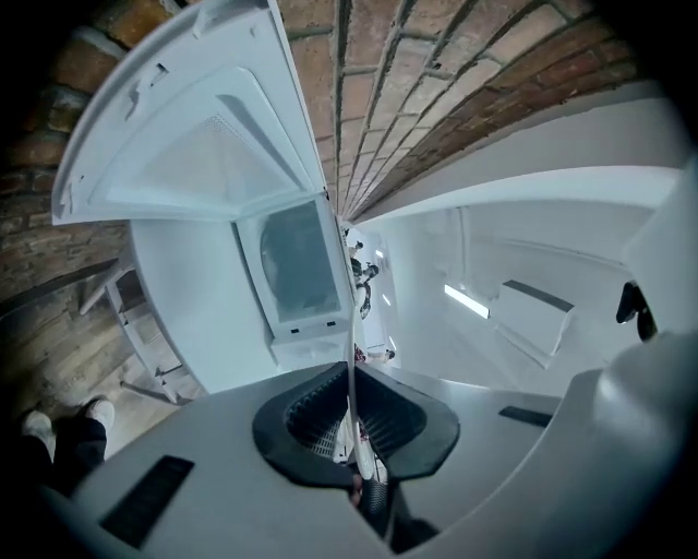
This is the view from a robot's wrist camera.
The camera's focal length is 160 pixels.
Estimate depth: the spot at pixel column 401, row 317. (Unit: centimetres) Estimated at 369.6 centimetres.
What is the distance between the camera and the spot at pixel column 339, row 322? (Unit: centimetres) It's about 42.5 centimetres away.
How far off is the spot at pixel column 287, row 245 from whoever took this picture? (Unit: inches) Roughly 15.0 inches from the viewpoint.
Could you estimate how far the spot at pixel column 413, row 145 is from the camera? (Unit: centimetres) Somewhere near 38.8 centimetres.
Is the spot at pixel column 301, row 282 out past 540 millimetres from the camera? No.
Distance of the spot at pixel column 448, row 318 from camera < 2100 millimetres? No.
